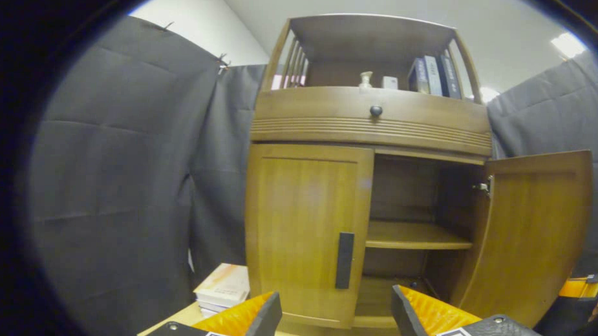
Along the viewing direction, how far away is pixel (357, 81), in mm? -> 824 mm.
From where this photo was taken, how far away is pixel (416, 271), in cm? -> 65.2 cm from the camera.
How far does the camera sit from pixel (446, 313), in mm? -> 66 mm from the camera.
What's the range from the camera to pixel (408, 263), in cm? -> I'd say 66.3 cm.
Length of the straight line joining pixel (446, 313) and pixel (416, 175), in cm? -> Close to 72.3 cm.
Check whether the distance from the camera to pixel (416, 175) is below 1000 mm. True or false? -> True
